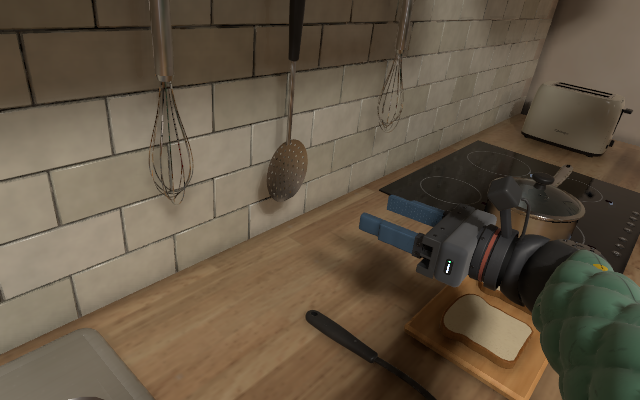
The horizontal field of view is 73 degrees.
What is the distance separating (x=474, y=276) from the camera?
46.3 centimetres

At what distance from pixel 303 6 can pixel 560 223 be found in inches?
23.55

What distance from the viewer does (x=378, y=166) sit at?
1070 mm

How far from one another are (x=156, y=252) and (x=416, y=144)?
77.5 centimetres

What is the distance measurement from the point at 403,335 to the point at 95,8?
0.571m

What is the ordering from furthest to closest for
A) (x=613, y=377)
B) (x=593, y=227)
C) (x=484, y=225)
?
(x=593, y=227), (x=484, y=225), (x=613, y=377)

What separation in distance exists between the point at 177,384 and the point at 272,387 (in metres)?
0.115

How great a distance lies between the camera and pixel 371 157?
102.9 cm

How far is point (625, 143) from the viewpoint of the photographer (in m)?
1.615

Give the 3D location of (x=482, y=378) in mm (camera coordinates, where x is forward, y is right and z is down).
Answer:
(568, 214, 235)

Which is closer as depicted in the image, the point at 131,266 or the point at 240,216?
the point at 131,266

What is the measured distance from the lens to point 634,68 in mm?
1556

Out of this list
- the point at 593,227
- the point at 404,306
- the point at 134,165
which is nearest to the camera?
the point at 134,165

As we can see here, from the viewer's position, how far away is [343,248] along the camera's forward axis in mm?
817

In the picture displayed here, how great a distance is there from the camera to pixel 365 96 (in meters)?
0.908

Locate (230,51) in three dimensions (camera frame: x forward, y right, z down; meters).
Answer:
(0.610, -0.127, -0.210)

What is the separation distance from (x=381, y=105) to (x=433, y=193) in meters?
0.255

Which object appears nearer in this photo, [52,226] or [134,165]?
[52,226]

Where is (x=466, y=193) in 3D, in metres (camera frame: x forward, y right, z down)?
(1.073, 0.364, -0.016)

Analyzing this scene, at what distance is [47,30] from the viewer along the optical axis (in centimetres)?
43.9

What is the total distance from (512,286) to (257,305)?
1.220ft

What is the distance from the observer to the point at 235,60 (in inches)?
24.51

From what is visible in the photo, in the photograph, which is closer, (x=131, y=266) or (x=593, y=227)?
(x=131, y=266)
